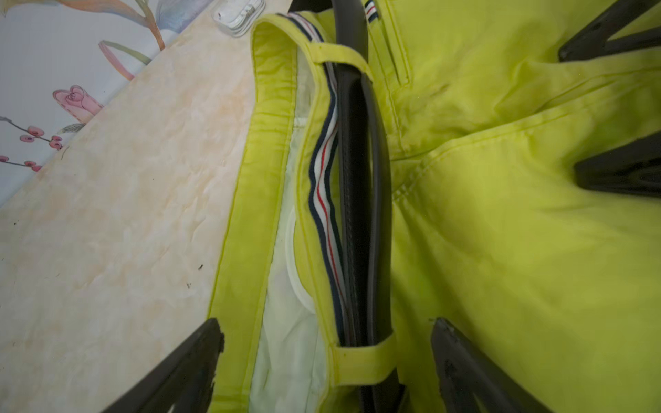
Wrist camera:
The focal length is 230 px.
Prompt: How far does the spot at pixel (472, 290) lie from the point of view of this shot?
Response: Somewhere near 10.6 cm.

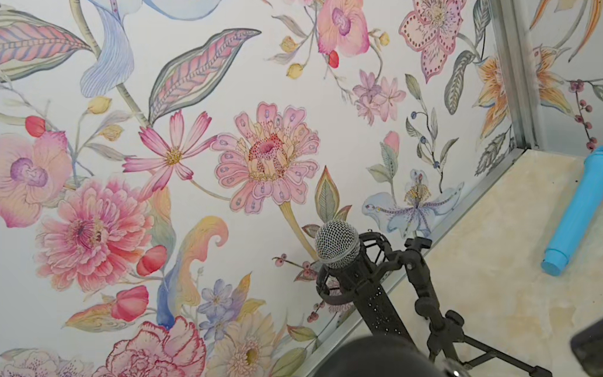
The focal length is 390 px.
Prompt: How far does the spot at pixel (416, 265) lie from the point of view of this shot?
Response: Somewhere near 38.3 cm.

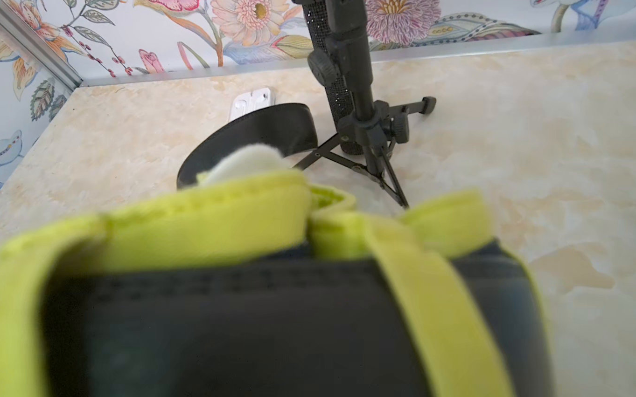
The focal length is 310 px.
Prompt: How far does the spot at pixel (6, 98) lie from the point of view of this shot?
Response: Somewhere near 54.9 cm.

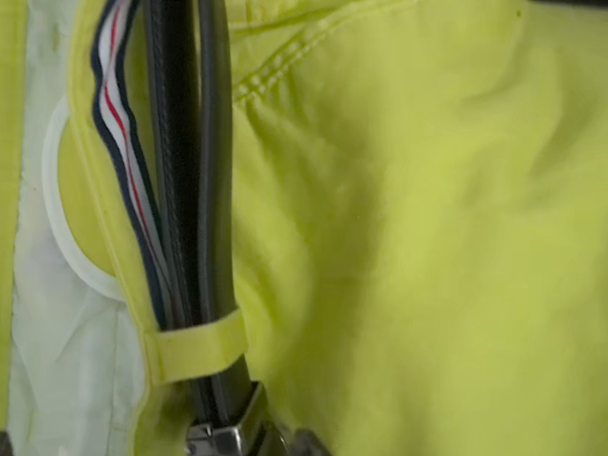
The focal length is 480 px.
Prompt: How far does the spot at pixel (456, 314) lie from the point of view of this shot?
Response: Somewhere near 16.0 cm.

